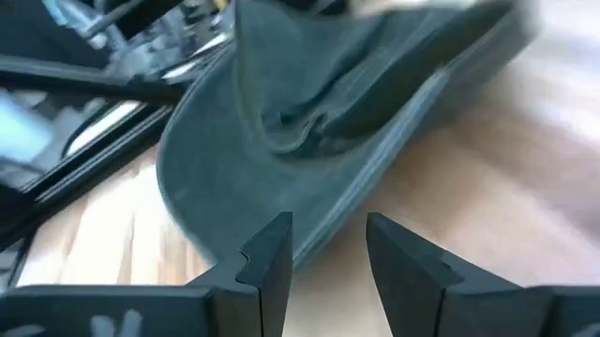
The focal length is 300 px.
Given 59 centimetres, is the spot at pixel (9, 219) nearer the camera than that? yep
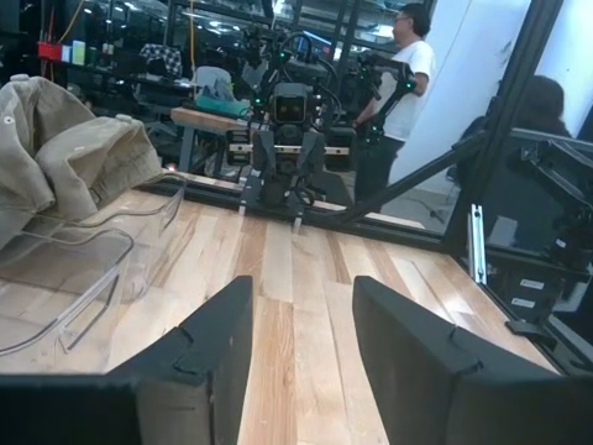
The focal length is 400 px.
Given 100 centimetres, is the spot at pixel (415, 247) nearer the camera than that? yep
